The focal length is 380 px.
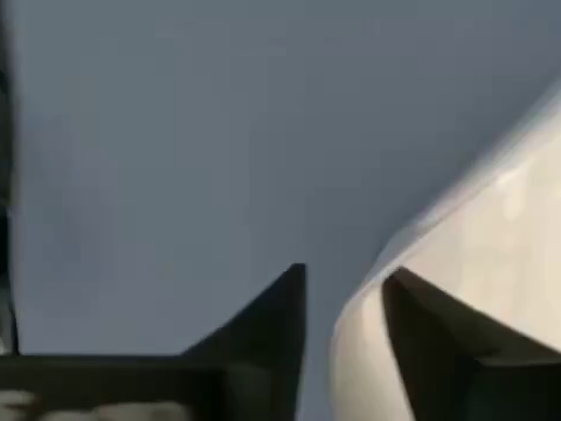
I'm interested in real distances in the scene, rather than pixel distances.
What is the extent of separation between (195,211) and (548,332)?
0.538ft

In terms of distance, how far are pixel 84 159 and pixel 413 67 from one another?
0.552 feet

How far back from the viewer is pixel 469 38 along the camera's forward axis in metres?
0.145

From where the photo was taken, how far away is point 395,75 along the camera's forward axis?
0.156 meters

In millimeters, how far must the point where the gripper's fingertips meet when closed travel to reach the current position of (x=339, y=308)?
71

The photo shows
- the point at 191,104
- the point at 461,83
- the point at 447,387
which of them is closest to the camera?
the point at 447,387

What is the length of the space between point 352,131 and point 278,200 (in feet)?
0.150

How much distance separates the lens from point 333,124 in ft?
0.544

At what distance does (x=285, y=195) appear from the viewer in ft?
0.578

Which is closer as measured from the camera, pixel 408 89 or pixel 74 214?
pixel 408 89

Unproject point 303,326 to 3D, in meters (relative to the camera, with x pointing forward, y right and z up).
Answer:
(0.089, 0.006, -0.028)

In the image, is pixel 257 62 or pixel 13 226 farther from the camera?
pixel 13 226

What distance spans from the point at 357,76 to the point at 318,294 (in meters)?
0.099

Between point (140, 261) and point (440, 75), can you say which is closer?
point (440, 75)

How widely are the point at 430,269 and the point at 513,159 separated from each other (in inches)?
2.14

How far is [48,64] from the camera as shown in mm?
205

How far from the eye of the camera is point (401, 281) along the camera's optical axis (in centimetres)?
8.8

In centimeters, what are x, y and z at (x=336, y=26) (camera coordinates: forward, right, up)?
(16.1, 2.4, 7.9)

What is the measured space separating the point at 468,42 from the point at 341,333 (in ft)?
0.442

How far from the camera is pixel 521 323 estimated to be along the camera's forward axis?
0.147 m

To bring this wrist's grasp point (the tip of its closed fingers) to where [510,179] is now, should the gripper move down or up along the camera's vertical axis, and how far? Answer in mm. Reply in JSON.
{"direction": "up", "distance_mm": 31}

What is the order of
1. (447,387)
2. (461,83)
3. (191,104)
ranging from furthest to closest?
(191,104) > (461,83) > (447,387)

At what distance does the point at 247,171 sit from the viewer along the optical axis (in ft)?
0.591

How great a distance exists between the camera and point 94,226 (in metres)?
0.207

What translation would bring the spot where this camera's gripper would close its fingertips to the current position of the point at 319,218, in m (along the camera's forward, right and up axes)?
(0.065, 0.000, 0.016)

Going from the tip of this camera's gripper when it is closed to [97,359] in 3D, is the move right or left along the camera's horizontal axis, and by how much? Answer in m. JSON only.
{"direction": "left", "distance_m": 0.036}

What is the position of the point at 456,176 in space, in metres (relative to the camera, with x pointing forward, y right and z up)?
(0.151, 0.073, 0.014)
